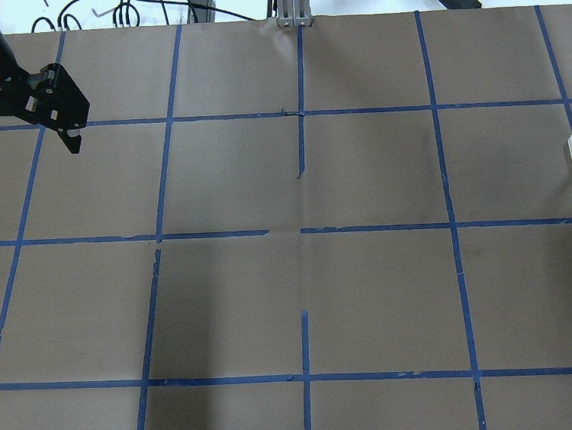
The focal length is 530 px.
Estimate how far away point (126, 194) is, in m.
0.937
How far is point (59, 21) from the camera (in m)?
1.172
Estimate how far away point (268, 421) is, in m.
0.763
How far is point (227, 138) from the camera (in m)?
0.969
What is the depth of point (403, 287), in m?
0.834
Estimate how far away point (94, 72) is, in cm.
104.9
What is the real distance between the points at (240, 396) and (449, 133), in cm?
57.3
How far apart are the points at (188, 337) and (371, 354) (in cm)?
28.0
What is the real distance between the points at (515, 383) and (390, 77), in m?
0.578
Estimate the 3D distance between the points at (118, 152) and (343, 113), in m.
0.418
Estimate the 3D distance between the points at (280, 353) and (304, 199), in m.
0.264
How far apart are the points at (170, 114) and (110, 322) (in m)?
0.400
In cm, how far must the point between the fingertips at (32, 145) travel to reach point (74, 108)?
9.9
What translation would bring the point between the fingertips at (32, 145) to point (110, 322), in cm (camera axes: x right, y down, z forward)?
-1.6, 22.7, 28.6
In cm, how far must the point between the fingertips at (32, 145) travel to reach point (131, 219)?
36.8
